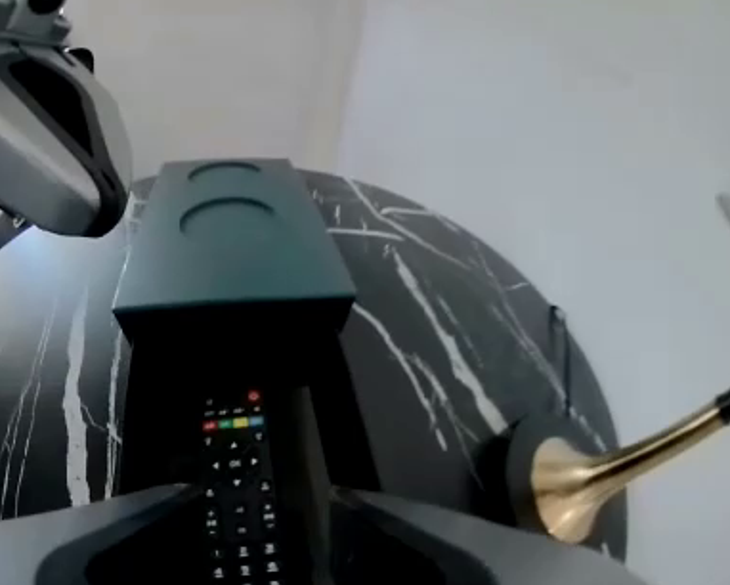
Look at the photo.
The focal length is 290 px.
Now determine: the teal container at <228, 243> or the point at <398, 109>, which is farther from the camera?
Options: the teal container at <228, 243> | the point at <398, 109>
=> the point at <398, 109>
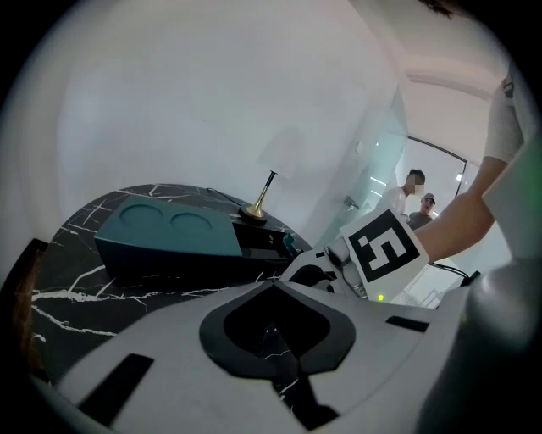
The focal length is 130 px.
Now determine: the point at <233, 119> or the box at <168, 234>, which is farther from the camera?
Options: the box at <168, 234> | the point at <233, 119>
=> the point at <233, 119>
